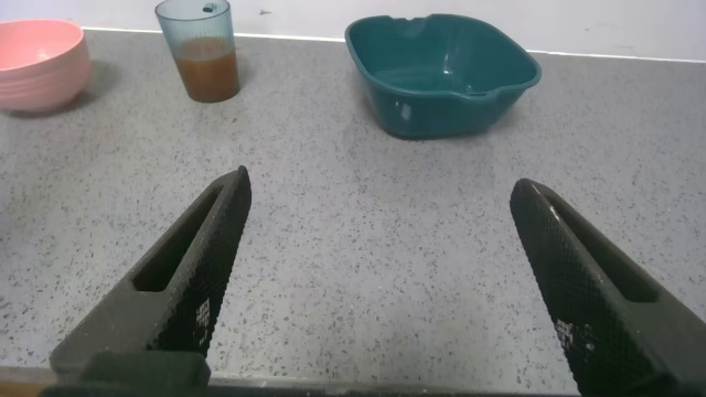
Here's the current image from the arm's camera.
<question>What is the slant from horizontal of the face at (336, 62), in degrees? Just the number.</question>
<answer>0</answer>
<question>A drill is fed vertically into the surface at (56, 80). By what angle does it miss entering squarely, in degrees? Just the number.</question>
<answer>73</answer>
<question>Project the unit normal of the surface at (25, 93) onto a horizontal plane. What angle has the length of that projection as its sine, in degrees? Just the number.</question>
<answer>68</answer>
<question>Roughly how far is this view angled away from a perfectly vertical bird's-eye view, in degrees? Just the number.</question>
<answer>44</answer>
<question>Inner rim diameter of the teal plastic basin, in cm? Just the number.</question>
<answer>21.5</answer>
